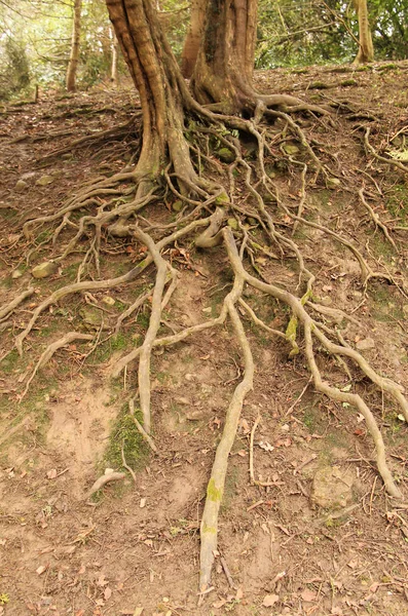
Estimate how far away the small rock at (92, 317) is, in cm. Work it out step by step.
Opposite edges: (78, 314), (102, 314)
Physical size ≈ 24.4 cm
Apparent size = 102 - 78 = 24 px
Focal length ≈ 490 px
Distance from the camera = focal length · physical size / apparent size = 490 · 24.4 / 24 = 498.2 cm
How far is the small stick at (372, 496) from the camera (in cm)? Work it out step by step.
Opposite edges: (375, 477), (369, 514)
Physical size ≈ 30.7 cm
Apparent size = √((375 - 369)² + (514 - 477)²) = 37 px
Distance from the camera = focal length · physical size / apparent size = 490 · 30.7 / 37 = 406.6 cm
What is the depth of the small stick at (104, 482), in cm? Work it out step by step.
Opposite edges: (86, 495), (125, 473)
Physical size ≈ 35.8 cm
Apparent size = √((125 - 86)² + (495 - 473)²) = 45 px
Distance from the camera = focal length · physical size / apparent size = 490 · 35.8 / 45 = 389.8 cm
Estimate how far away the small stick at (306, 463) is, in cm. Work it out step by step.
Opposite edges: (293, 473), (316, 454)
Physical size ≈ 25.3 cm
Apparent size = √((316 - 293)² + (473 - 454)²) = 30 px
Distance from the camera = focal length · physical size / apparent size = 490 · 25.3 / 30 = 413.2 cm
